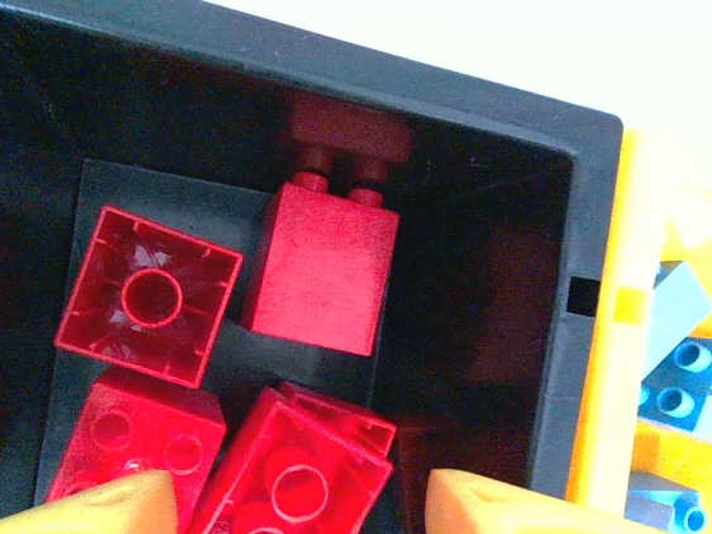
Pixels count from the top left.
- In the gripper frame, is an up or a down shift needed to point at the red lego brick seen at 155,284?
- up
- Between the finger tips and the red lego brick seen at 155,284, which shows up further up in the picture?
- the red lego brick seen at 155,284
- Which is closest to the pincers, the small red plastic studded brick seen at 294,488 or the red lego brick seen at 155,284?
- the small red plastic studded brick
